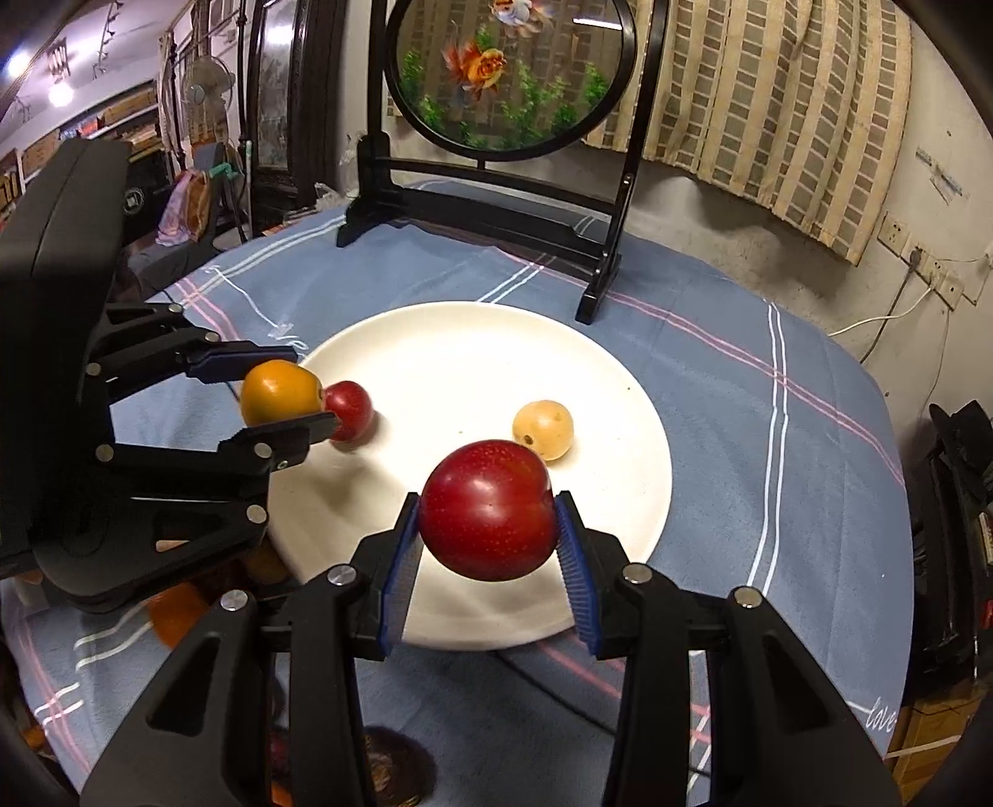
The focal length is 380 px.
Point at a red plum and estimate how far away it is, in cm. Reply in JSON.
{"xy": [488, 509], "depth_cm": 9.2}
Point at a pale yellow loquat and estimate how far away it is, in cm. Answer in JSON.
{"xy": [543, 430], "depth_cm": 22.2}
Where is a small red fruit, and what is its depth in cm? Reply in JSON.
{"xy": [351, 410], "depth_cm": 21.8}
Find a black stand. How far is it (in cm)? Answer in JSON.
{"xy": [485, 205], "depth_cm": 41.7}
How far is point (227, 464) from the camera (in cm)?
10.3
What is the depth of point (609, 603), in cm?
6.6
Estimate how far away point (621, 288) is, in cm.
41.2
